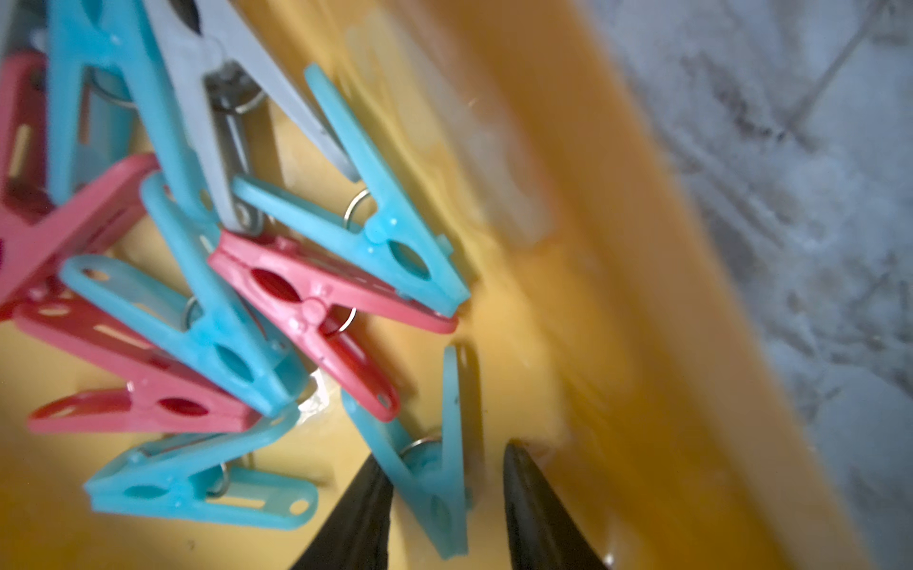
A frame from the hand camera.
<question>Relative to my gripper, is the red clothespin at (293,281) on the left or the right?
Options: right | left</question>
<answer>left</answer>
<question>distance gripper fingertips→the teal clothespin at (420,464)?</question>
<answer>1.2 cm</answer>
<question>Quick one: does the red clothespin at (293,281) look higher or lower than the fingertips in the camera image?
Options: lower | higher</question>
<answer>higher</answer>
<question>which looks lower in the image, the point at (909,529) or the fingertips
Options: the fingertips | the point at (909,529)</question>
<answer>the point at (909,529)</answer>
